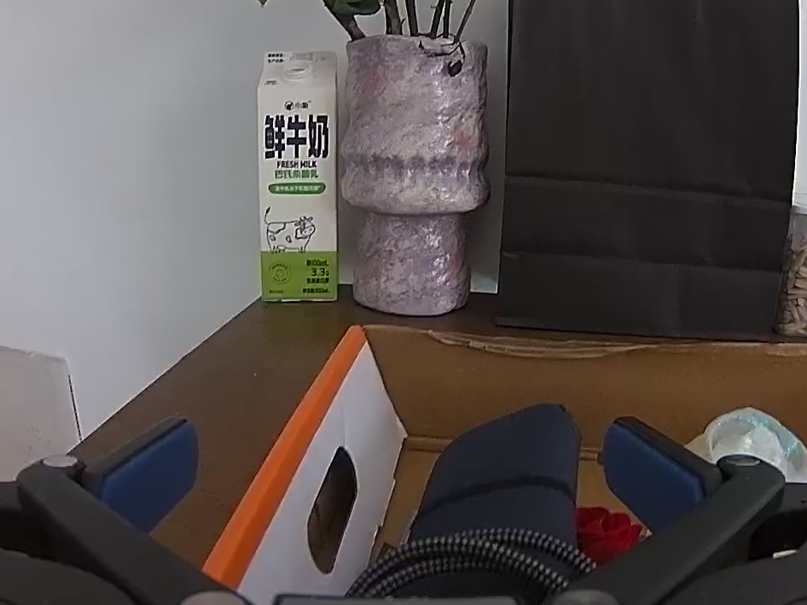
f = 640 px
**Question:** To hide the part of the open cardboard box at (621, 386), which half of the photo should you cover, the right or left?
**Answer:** right

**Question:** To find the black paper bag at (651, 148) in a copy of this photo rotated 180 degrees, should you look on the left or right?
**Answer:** left

